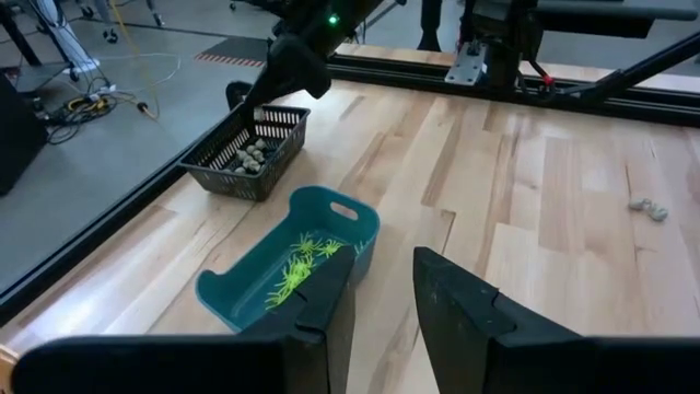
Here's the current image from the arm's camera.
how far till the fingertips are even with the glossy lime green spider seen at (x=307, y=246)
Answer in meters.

Roughly 0.23 meters.

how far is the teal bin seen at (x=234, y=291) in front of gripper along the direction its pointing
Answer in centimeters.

Around 18 centimeters to go.

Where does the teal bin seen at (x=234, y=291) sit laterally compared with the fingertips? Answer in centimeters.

For the teal bin seen at (x=234, y=291): 12 centimeters to the left.

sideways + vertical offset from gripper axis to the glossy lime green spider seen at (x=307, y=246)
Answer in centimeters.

The in-plane displacement from the gripper axis to the glossy lime green spider seen at (x=307, y=246) amounts to 6 centimeters to the left and 12 centimeters down.

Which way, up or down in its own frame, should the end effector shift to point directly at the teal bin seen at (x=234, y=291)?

To aim directly at the teal bin seen at (x=234, y=291), the end effector must shift, in its own frame, down.

